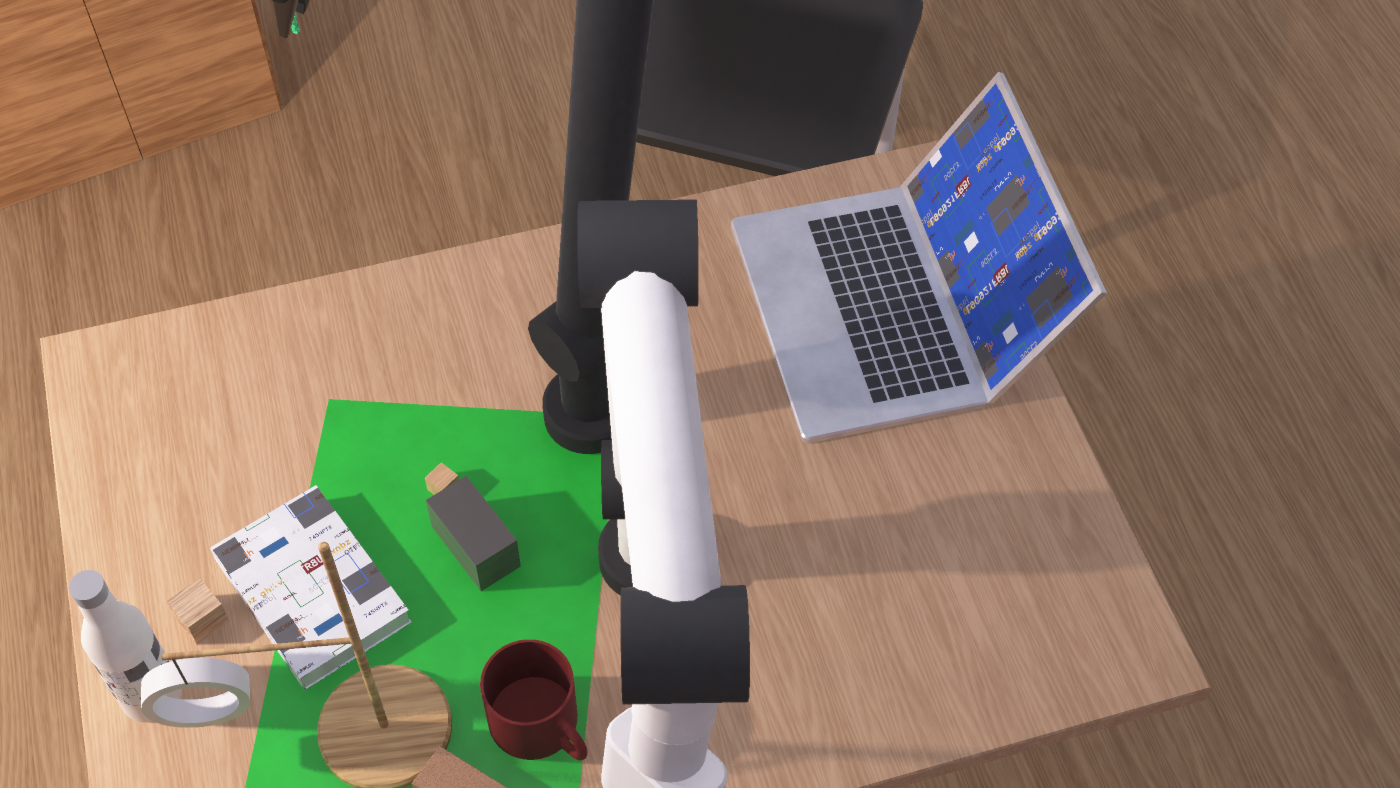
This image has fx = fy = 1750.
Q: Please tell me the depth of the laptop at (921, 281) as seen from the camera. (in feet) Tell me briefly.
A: Its depth is about 6.6 ft.
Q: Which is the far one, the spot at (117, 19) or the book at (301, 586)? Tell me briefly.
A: Probably the spot at (117, 19).
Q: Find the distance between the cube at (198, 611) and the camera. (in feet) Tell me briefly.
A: I'd estimate 5.7 ft.
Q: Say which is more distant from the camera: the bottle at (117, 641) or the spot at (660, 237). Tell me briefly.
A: The bottle at (117, 641) is farther.
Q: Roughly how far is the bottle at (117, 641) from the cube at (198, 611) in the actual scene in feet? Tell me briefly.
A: About 0.5 ft.
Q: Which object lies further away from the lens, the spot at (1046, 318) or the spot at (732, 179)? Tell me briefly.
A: The spot at (732, 179) is the more distant one.
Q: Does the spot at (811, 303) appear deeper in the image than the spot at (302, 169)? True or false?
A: false
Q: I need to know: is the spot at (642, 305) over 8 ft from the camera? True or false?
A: false
